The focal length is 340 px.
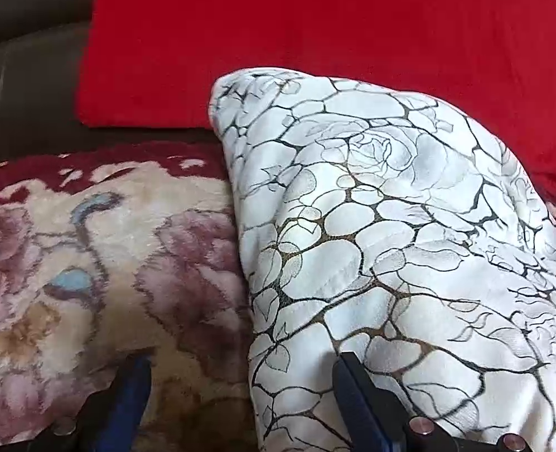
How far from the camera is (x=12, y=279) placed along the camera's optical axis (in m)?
0.162

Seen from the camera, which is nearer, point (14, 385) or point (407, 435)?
point (407, 435)

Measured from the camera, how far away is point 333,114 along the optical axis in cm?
18.4

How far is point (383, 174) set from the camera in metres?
0.163

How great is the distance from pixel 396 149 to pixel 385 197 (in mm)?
33

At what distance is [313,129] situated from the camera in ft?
0.592

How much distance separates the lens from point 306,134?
7.05 inches

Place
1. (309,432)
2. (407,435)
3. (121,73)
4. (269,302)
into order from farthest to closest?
(121,73) → (269,302) → (309,432) → (407,435)

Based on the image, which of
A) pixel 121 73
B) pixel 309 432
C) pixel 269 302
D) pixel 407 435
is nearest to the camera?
pixel 407 435

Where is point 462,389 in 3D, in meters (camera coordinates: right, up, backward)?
(0.059, -0.048, -0.086)

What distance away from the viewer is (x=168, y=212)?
208 millimetres

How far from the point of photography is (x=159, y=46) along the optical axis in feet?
1.033

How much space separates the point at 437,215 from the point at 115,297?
0.541 feet

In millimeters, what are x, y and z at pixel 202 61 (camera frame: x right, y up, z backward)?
(-75, 178, -328)

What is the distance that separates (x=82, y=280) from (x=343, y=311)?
14.1cm

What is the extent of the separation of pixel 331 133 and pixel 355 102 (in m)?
0.031

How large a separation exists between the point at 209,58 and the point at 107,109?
0.405ft

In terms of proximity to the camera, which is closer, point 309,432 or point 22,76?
point 309,432

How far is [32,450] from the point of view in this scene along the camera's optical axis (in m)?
0.051

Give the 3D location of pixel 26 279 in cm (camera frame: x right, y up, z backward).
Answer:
(-15.1, -2.8, -16.3)

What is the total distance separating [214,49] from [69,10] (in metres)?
0.242

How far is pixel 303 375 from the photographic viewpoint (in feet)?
0.364

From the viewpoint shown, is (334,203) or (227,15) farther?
(227,15)
